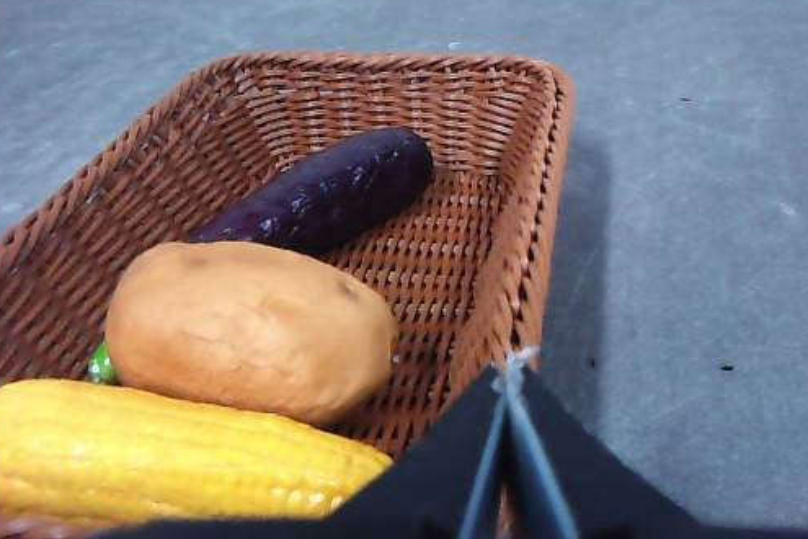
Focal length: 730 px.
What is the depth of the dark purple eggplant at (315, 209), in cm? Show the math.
Actual size ≈ 3.8 cm
Opposite edges: (294, 167), (333, 245)
Size in the image = √((333 − 294)² + (245 − 167)²) = 87 px
Distance = focal length × actual size / size in the image = 730 × 3.8 / 87 = 31.9 cm
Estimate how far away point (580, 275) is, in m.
0.336
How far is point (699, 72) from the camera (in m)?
0.506
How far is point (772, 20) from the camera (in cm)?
57.9
